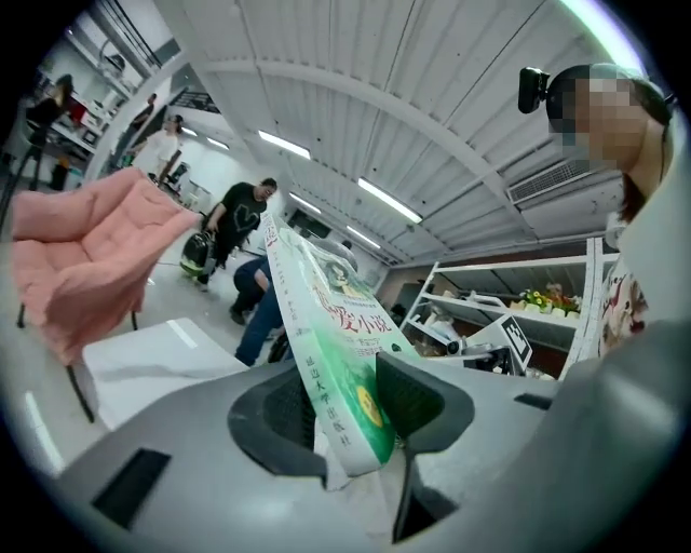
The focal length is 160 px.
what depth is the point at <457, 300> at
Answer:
58.5 in.
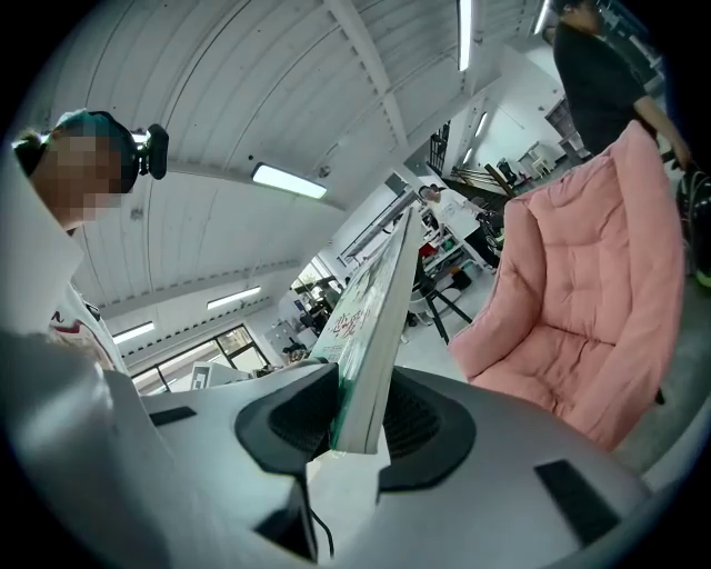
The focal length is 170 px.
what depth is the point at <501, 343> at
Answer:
18.3 in.
